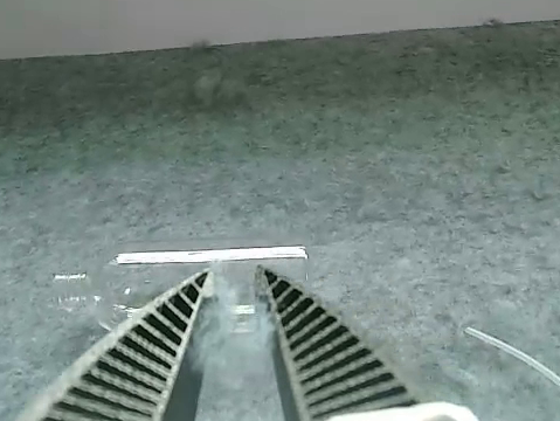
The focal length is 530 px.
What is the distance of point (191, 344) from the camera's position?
108 mm

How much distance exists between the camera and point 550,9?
44.8cm

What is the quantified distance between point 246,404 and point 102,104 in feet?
0.833

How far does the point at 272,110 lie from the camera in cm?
36.7

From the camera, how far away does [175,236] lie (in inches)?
11.08

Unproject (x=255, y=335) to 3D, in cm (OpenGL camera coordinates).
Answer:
(-0.6, -2.8, -12.0)

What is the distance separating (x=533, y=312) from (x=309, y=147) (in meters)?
0.156

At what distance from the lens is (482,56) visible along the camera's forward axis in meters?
0.411

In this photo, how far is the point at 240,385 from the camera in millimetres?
220

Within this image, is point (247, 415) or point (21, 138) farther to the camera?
point (21, 138)

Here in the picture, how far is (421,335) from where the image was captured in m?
0.237

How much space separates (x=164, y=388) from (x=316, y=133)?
270 millimetres

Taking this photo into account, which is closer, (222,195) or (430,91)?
(222,195)

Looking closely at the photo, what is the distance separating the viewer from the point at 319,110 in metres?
0.366

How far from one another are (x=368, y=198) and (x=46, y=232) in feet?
0.593

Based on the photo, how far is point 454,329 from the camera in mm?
238

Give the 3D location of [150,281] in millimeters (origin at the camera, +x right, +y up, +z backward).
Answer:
(-64, -35, -259)

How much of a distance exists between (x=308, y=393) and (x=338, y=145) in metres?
0.257

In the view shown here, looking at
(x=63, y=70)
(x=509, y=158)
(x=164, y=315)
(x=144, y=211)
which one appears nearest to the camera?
(x=164, y=315)

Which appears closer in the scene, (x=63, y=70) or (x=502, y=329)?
(x=502, y=329)

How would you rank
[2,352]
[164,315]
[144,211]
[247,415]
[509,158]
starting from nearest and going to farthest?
[164,315]
[247,415]
[2,352]
[144,211]
[509,158]

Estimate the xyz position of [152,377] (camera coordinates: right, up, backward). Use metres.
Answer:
(-0.023, -0.030, -0.096)

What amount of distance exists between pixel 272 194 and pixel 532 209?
5.47 inches
